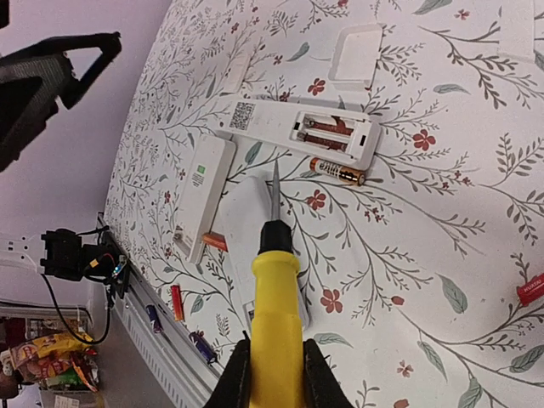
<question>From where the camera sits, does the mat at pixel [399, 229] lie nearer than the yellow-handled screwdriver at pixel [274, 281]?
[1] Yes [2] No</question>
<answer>2</answer>
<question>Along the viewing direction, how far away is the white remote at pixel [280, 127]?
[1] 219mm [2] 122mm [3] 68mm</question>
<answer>1</answer>
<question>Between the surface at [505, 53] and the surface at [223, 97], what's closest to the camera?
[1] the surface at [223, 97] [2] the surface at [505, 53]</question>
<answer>2</answer>
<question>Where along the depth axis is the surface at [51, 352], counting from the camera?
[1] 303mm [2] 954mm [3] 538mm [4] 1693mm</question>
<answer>3</answer>
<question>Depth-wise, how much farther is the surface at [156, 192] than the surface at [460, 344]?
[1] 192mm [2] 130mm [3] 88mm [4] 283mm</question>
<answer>4</answer>
